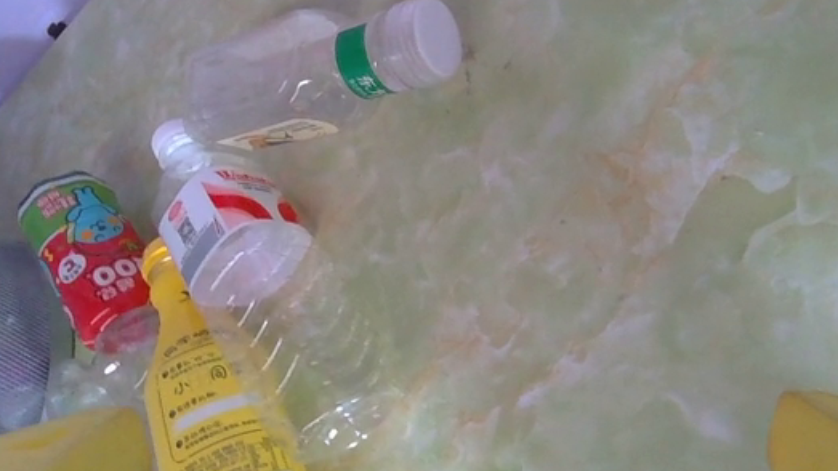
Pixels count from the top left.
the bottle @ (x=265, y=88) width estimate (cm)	6.2
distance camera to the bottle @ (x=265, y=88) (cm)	31.9
